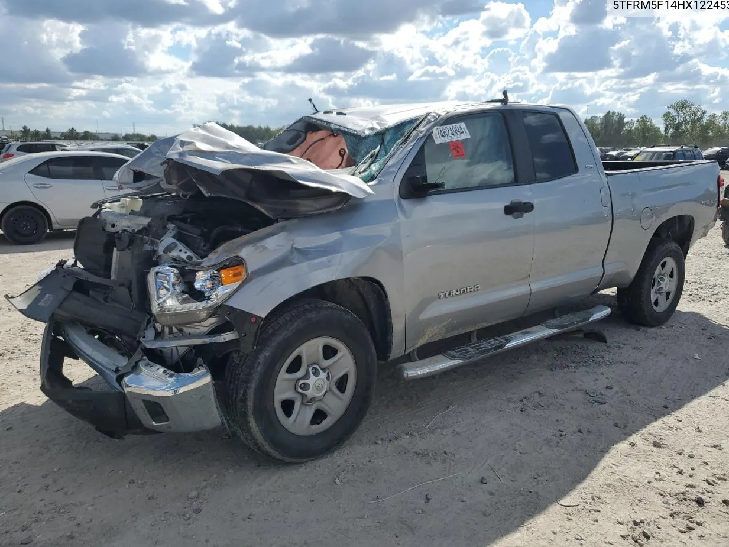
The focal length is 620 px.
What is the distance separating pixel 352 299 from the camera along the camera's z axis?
3864 millimetres

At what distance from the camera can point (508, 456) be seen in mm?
3648

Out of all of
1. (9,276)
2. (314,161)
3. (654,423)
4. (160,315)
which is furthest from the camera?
(9,276)

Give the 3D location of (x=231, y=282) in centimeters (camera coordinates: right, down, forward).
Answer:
(-68, 5, 316)

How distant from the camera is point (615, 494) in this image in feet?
10.8

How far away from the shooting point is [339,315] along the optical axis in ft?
11.4

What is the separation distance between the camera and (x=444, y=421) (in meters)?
4.07

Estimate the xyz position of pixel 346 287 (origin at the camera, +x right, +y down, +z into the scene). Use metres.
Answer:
(-0.11, 0.08, 3.79)

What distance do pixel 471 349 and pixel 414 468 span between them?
1.07 meters

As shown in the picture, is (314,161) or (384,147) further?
(314,161)

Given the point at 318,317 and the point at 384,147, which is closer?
the point at 318,317

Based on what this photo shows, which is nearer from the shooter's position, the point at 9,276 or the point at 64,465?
the point at 64,465

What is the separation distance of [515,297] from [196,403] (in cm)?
247

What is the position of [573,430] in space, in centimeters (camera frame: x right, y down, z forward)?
(134, 101, 395)

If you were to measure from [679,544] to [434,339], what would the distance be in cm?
186

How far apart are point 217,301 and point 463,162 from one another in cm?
199

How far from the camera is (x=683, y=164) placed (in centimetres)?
608

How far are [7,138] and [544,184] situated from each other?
4450 cm

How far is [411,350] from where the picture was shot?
4.09 metres

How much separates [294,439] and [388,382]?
1391 mm

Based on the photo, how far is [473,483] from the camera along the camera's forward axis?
338cm

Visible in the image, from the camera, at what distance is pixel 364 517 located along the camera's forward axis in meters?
3.09

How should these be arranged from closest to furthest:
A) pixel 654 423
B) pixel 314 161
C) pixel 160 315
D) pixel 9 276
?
pixel 160 315, pixel 654 423, pixel 314 161, pixel 9 276
